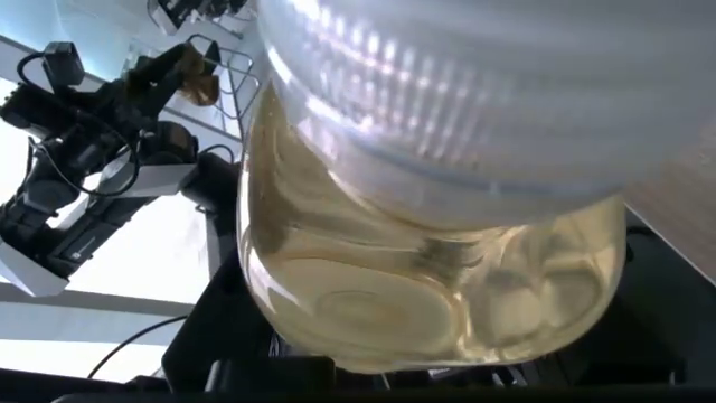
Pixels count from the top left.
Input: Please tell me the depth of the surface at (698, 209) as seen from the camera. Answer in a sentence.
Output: Along the camera's viewing axis, the surface at (698, 209) is 29.6 cm out.
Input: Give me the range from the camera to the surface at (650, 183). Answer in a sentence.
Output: The surface at (650, 183) lies at roughly 32.6 cm from the camera.
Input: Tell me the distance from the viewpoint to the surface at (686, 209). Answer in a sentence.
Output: As far as I can tell, the surface at (686, 209) is 30.2 cm from the camera.
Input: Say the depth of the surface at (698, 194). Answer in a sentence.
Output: The z-distance from the camera to the surface at (698, 194) is 30.0 cm.
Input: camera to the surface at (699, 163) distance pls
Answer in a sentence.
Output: The range from the camera to the surface at (699, 163) is 30.7 cm.
